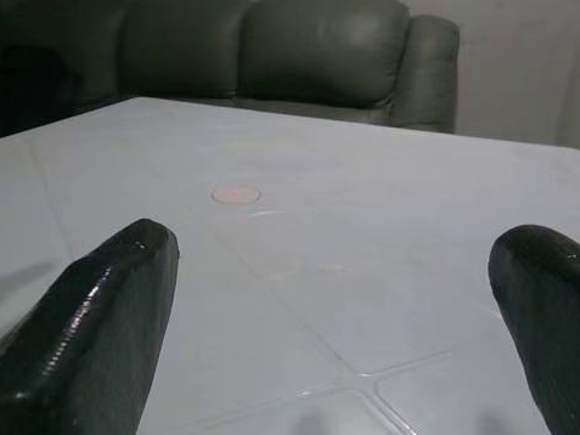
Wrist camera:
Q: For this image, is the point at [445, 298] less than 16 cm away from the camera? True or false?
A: False.
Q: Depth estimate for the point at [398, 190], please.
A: 52.0 cm.
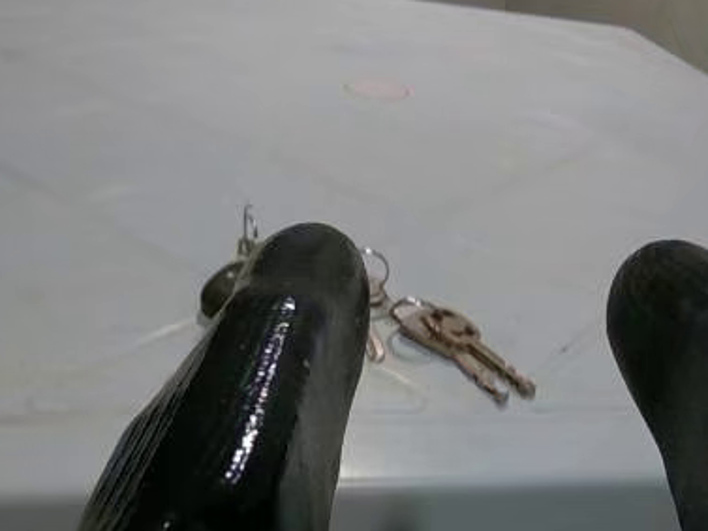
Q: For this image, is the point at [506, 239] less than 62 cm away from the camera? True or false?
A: True.
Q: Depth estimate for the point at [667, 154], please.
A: 52.8 cm.
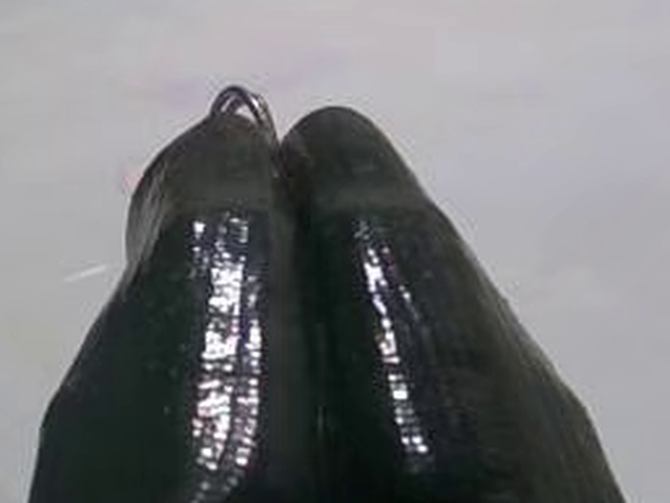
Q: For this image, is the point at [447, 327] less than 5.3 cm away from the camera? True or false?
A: False.
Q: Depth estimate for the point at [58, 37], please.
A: 75.7 cm.
